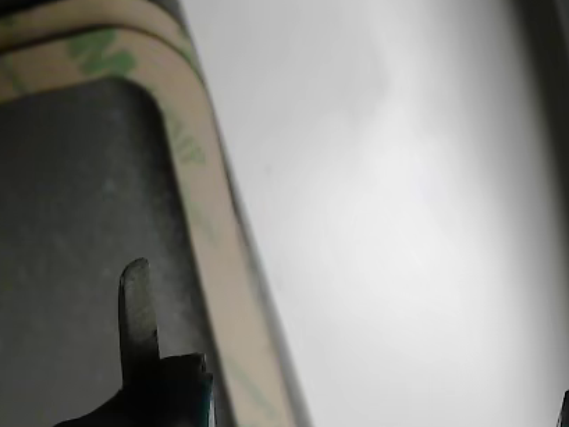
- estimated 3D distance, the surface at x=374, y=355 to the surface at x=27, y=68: 0.12 m
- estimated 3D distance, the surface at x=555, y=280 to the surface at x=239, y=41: 0.11 m
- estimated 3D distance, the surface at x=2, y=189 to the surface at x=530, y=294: 0.15 m
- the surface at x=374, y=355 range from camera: 0.26 m
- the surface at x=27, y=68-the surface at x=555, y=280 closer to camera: The surface at x=27, y=68
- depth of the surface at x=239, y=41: 0.24 m
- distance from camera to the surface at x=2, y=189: 0.24 m
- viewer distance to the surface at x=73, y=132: 0.23 m
